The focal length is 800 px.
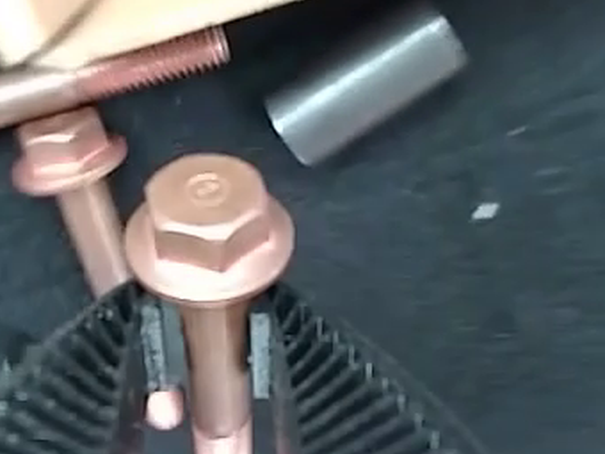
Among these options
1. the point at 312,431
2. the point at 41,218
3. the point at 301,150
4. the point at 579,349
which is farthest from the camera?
the point at 579,349

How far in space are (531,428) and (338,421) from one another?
0.106 m

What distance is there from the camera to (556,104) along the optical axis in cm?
14.9

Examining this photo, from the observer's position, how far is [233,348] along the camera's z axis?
12.1 cm

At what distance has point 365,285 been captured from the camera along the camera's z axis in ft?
0.548

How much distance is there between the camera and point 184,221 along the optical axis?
0.350 ft

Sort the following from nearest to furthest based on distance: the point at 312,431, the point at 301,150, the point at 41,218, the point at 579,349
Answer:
the point at 312,431 → the point at 301,150 → the point at 41,218 → the point at 579,349

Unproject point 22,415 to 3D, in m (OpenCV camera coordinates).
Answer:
(-0.032, 0.022, 0.094)

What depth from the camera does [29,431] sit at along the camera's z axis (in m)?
0.092

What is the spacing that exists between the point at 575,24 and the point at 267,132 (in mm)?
58

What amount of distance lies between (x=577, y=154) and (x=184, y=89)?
0.076 m

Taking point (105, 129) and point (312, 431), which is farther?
point (105, 129)

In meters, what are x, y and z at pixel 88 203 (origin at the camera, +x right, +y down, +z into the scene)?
(-0.038, -0.004, 0.143)

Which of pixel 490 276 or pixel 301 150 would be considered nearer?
pixel 301 150

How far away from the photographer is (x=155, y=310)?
0.117 meters

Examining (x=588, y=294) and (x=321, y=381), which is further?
(x=588, y=294)

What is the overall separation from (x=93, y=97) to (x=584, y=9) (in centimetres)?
8.6

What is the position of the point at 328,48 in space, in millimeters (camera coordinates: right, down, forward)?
(5, -31, 140)

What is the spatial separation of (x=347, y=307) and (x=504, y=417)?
48 mm

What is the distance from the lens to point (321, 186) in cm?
15.5

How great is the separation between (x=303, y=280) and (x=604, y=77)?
70 millimetres

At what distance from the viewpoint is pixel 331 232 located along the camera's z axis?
0.160 m

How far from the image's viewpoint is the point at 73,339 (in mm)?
107
